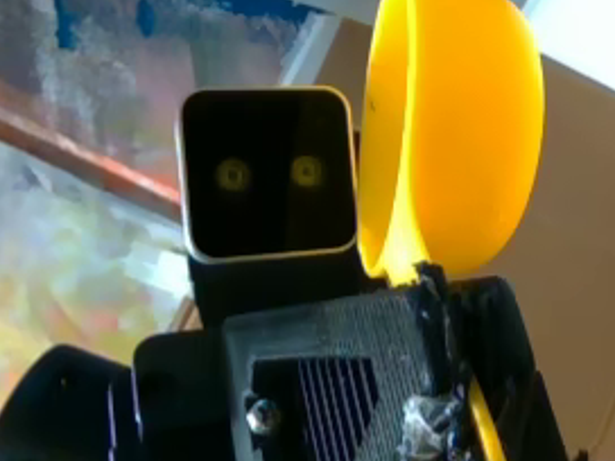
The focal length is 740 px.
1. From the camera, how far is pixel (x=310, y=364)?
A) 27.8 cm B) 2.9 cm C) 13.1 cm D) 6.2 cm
C
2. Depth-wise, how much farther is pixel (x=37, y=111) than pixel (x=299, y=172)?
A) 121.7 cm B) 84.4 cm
B
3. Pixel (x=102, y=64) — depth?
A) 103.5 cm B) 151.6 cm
A
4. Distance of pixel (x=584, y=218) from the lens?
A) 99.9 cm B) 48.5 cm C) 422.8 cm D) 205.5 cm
A
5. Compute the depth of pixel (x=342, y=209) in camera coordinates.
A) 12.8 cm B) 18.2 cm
B
